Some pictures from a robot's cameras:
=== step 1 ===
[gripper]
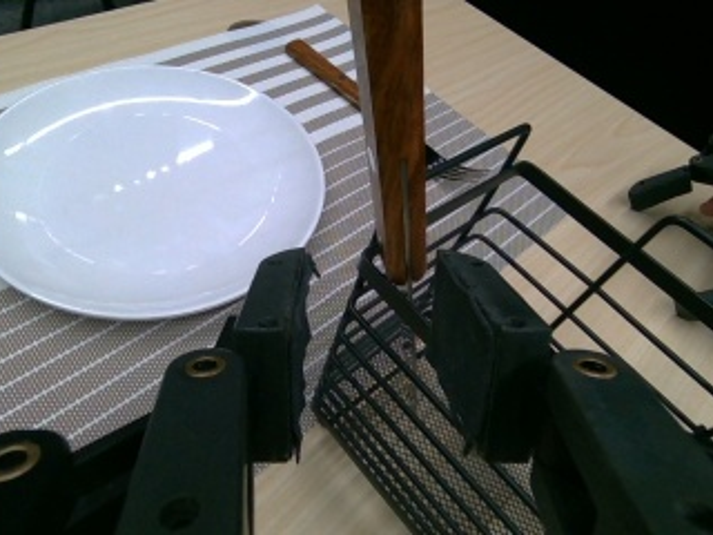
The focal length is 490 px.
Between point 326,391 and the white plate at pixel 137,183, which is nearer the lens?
Point 326,391, I think.

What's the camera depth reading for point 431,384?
The camera is 25.6 cm from point 431,384.

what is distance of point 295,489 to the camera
Point 295,489 sits about 21.4 cm away.

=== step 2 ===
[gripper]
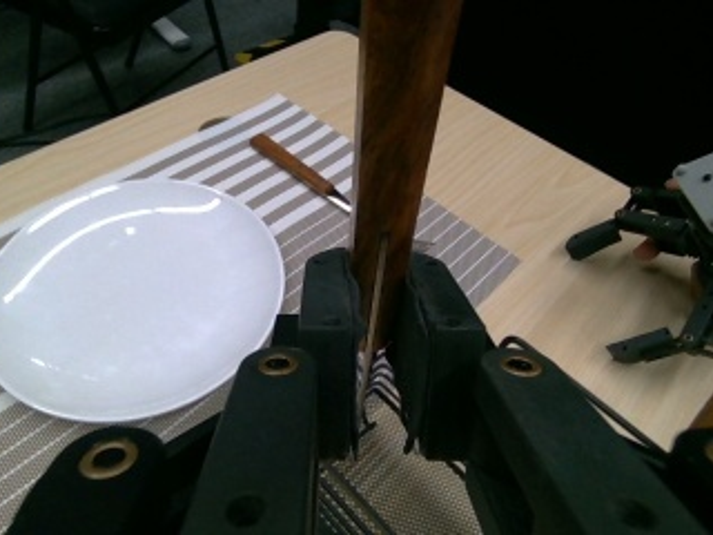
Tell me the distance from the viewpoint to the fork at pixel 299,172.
42.5 cm, roughly.

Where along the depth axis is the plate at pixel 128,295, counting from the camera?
Roughly 33.1 cm from the viewpoint.

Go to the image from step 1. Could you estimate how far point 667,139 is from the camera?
Depth: 44.5 cm.

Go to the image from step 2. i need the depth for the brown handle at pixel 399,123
It's roughly 6.9 cm from the lens.

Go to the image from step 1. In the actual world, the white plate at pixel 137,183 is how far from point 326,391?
Roughly 17.1 cm in a straight line.

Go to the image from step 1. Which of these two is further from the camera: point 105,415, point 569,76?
Point 569,76 lies farther out.

